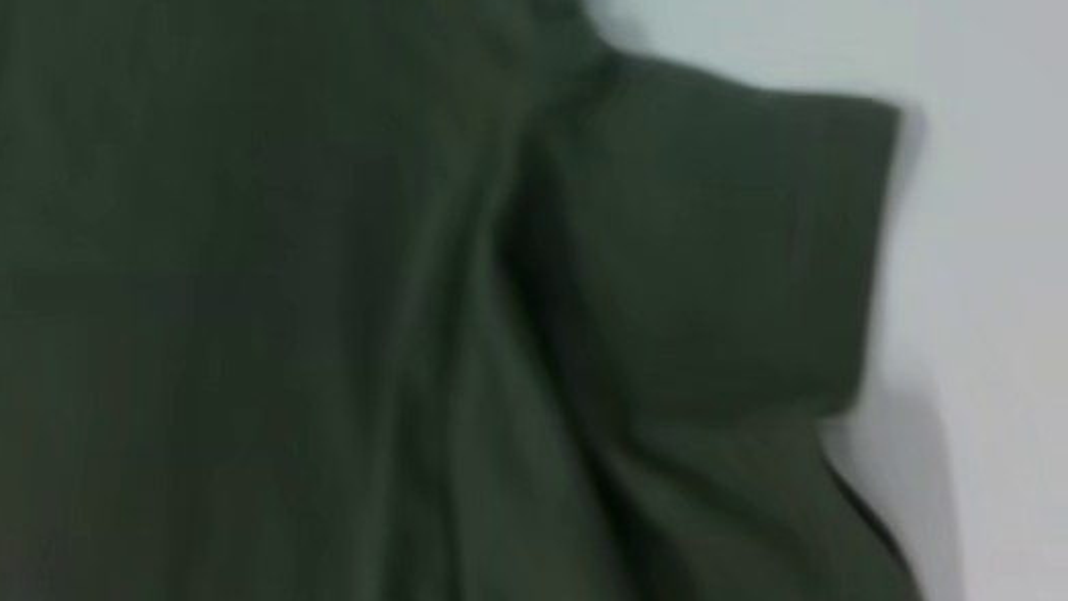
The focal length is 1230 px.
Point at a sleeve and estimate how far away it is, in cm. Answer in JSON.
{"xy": [703, 211], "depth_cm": 33.4}
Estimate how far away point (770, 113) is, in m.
0.337
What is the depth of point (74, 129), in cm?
45.3
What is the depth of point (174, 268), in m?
0.407
